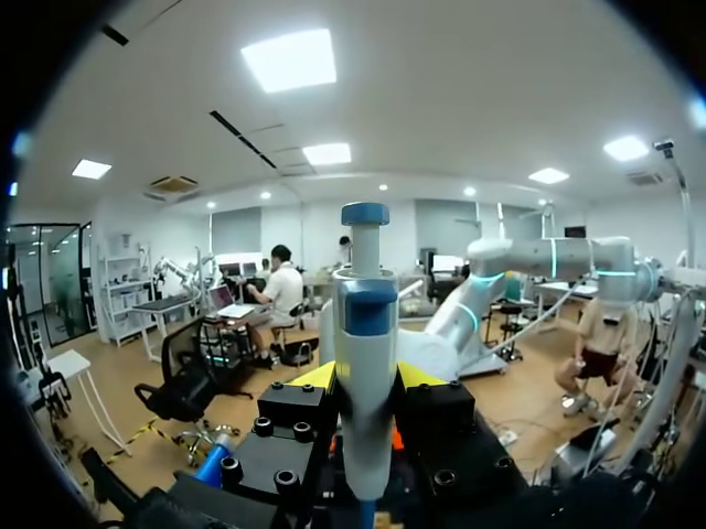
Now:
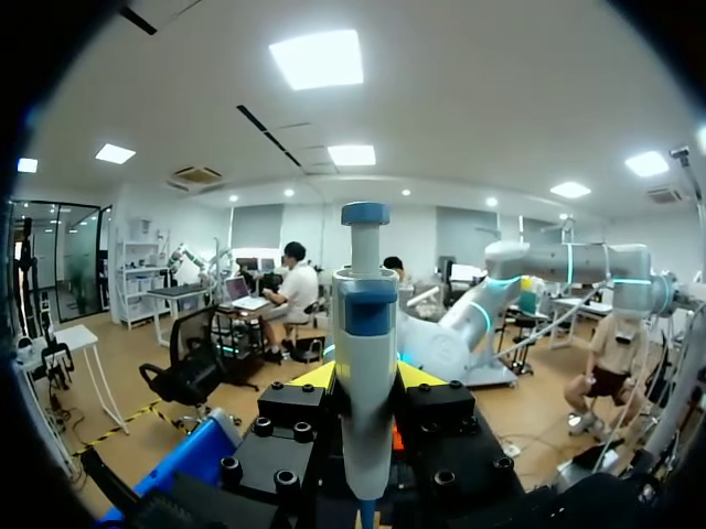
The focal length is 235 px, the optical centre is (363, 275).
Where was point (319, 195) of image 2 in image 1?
[296, 196]
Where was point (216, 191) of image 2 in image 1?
[193, 199]
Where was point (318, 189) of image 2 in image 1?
[294, 189]
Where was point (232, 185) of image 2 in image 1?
[208, 192]
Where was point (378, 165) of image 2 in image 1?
[354, 162]
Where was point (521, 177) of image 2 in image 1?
[498, 166]
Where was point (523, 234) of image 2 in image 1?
[502, 220]
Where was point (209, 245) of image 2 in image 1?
[189, 254]
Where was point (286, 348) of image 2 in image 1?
[275, 353]
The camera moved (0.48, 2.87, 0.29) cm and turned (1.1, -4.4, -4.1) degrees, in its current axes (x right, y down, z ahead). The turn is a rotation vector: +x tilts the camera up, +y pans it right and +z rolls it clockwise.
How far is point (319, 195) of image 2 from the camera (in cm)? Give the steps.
Same point in image 1: (296, 196)
Lens distortion: small
With the camera's turn undone = (296, 196) rotated by (-1.1, 4.4, 4.1) degrees = (321, 198)
Shift in y = 198 − 195 = 3 px, too small to triangulate
Depth by eye ≈ 472.5 cm
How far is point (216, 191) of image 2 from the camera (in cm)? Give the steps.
Same point in image 1: (193, 199)
Lens distortion: too large to triangulate
Depth by eye ≈ 369.3 cm
